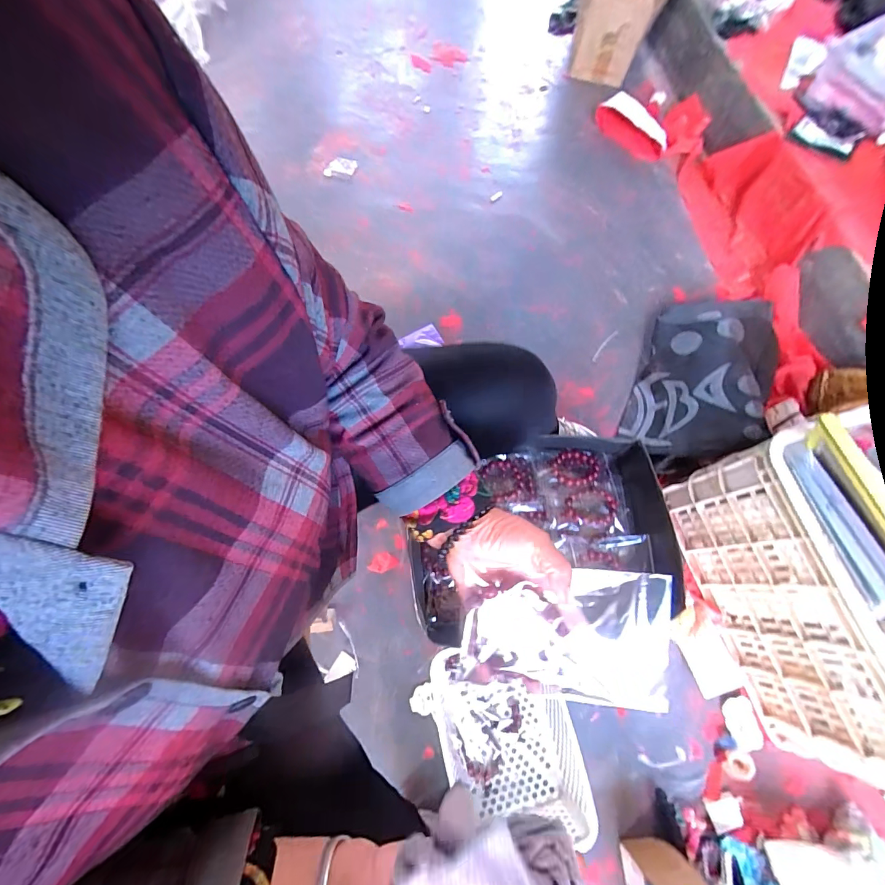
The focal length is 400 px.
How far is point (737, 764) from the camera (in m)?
0.67
